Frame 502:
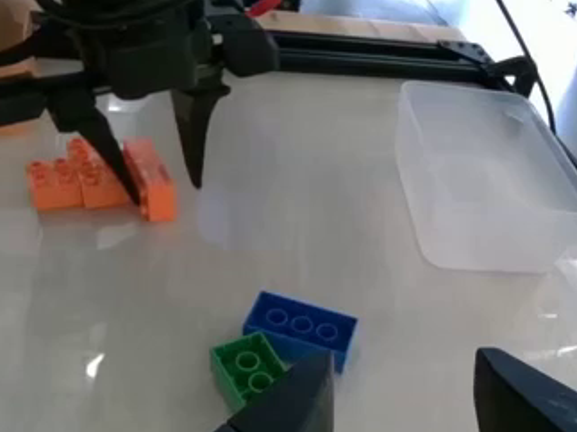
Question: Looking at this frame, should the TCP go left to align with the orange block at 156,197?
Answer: Yes

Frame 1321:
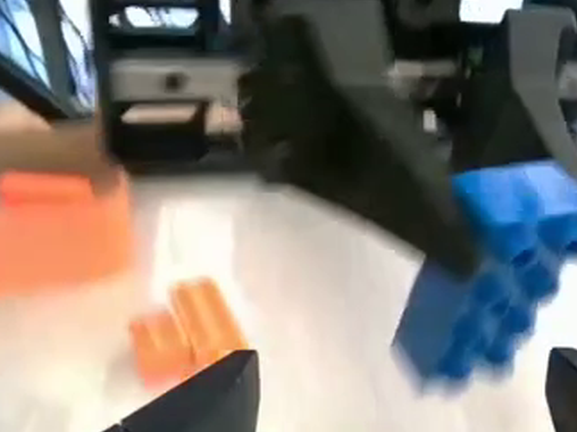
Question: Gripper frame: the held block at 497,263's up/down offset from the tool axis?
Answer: Up 0.5 inches

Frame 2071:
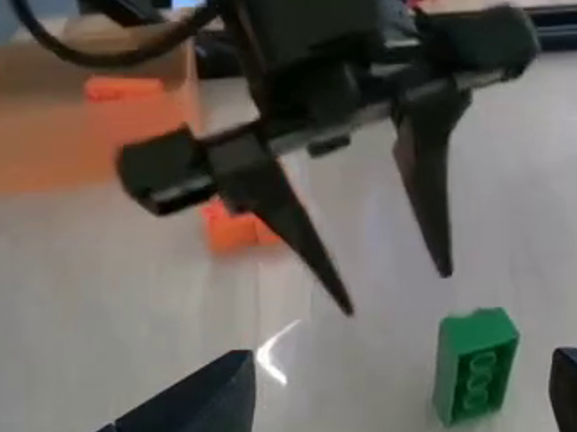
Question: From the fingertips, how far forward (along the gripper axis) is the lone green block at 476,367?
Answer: 5.4 inches

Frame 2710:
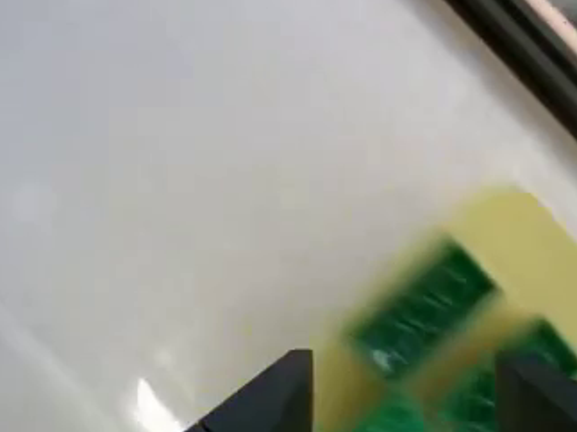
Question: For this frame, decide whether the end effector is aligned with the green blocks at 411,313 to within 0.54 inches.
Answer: No

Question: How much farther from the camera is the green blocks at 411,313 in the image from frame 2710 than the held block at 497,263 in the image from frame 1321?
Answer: 3.1 inches

